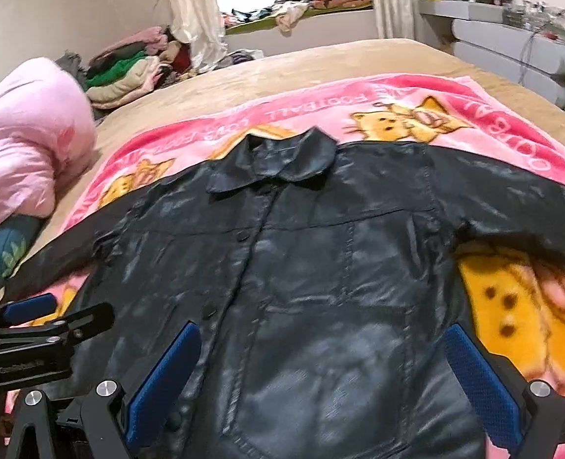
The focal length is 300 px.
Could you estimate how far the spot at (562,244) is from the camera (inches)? 7.1 in
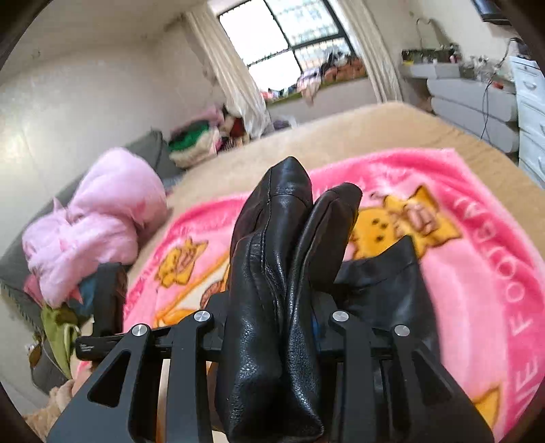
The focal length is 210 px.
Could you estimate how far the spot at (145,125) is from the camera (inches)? 81.1 in
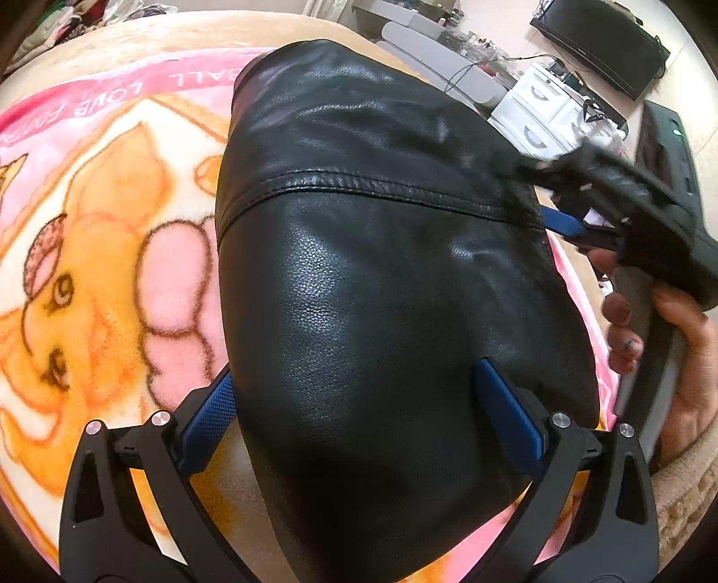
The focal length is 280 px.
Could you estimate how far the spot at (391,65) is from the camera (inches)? 24.2 in
